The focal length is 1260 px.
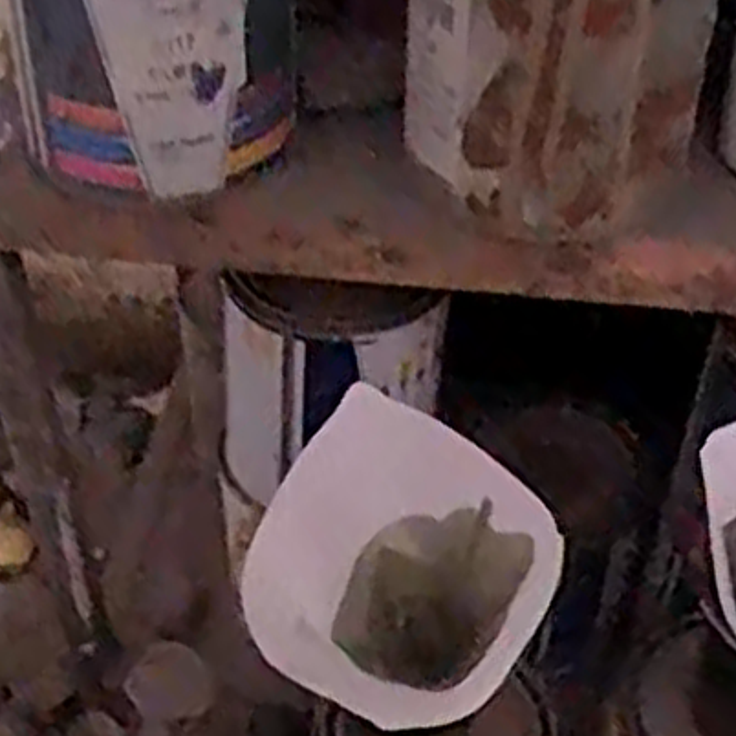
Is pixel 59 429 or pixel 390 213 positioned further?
pixel 59 429

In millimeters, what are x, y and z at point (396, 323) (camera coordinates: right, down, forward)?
(12, -20, 570)

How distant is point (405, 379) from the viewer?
0.601 meters

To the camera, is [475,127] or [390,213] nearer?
[475,127]

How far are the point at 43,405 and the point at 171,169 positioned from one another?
2.021 feet

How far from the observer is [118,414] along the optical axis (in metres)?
1.098

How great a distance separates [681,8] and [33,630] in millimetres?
676

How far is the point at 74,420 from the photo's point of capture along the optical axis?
107.9cm

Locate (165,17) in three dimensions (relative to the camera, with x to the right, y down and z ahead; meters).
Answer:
(-0.070, -0.121, 0.437)

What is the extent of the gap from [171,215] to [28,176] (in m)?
0.059

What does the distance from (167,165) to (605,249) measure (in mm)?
167

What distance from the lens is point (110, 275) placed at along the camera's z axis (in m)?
0.992

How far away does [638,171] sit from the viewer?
0.452 meters

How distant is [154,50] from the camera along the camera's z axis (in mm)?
441

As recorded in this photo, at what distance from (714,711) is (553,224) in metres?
0.242

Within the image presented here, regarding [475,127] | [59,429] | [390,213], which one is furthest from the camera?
[59,429]

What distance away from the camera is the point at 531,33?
1.380 ft

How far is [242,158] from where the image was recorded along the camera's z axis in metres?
0.487

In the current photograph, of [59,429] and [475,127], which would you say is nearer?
[475,127]

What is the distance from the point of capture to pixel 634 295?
19.08 inches

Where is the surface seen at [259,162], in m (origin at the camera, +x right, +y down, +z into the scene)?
(-0.043, -0.080, 0.494)

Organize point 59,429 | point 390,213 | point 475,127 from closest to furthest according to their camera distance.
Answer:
point 475,127, point 390,213, point 59,429

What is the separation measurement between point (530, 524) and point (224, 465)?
0.878ft
